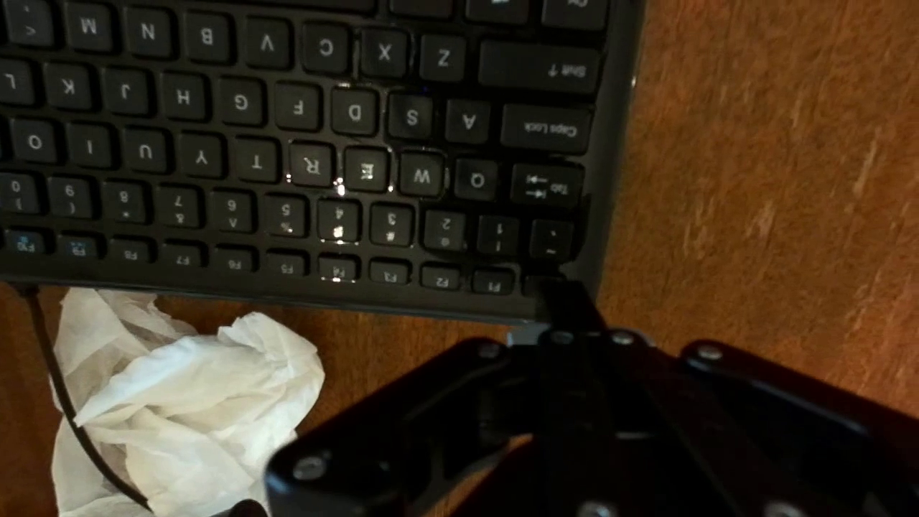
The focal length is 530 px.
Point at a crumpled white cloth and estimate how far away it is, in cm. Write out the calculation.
Pixel: (174, 398)
Endpoints: (67, 390), (294, 430)
Apparent size = sqrt((294 - 67)^2 + (430 - 390)^2) = 230 px
Actual size ≈ 10.1 cm
Distance from the camera = focal length * actual size / apparent size = 530 * 10.1 / 230 = 23.3 cm
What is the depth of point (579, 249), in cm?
18.9
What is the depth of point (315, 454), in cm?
8.8
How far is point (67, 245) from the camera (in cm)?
19.0
